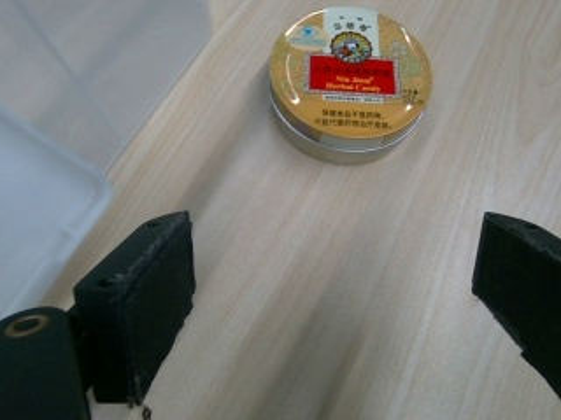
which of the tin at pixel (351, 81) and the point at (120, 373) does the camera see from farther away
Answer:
The tin at pixel (351, 81)
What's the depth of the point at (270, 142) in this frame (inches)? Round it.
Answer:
7 inches
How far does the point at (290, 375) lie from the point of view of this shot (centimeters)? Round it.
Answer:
14 centimeters
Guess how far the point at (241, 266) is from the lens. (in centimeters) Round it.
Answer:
15 centimeters
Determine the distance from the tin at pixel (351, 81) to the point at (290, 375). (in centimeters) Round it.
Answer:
12 centimeters
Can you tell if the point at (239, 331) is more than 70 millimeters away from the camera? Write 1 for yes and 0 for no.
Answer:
1
